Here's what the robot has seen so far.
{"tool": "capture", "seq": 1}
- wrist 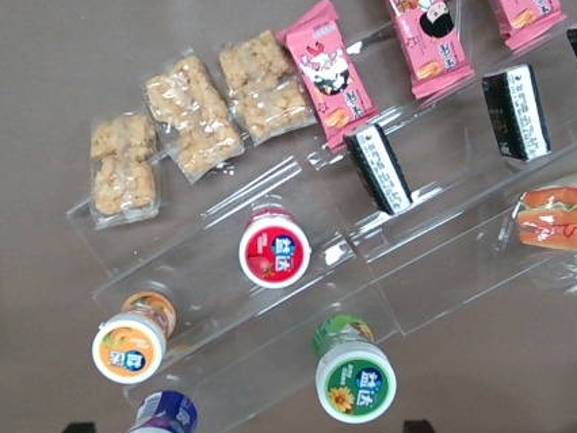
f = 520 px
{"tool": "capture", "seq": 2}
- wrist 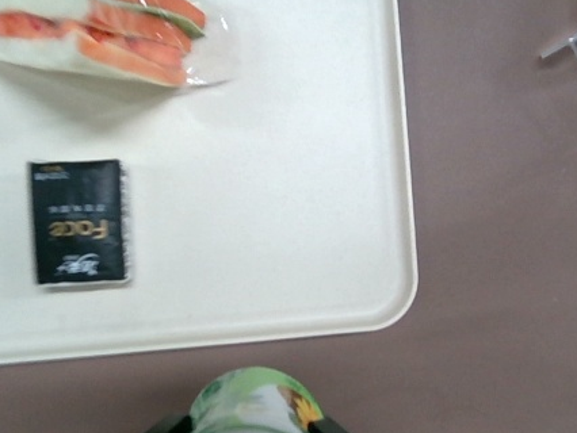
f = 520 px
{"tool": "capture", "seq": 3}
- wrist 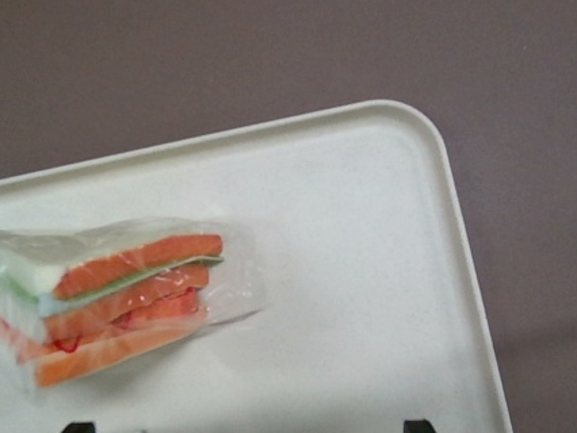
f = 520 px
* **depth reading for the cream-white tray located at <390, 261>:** 27 cm.
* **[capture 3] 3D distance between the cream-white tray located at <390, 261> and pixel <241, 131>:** 10 cm.
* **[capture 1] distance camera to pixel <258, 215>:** 44 cm.
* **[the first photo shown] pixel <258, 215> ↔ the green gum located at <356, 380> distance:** 16 cm.
